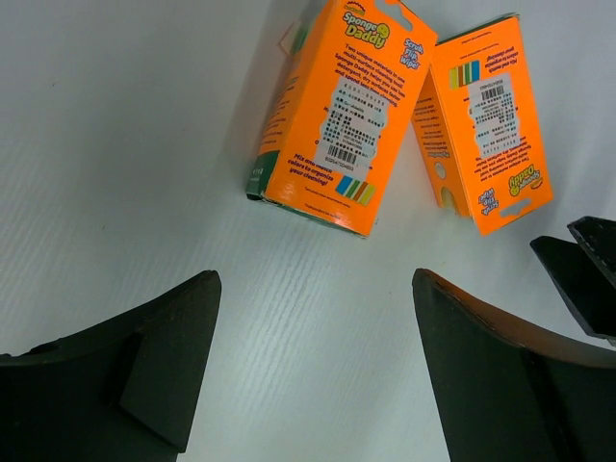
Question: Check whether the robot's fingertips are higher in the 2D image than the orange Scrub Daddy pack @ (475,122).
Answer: no

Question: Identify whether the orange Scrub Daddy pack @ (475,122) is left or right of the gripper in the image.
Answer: right

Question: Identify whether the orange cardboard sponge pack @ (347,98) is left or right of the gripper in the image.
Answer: right

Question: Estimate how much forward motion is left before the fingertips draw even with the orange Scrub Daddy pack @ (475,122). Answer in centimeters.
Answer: about 13.3 centimeters

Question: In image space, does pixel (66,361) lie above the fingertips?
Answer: no

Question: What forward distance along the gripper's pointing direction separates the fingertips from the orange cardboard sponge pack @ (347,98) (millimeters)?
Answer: about 108 millimeters

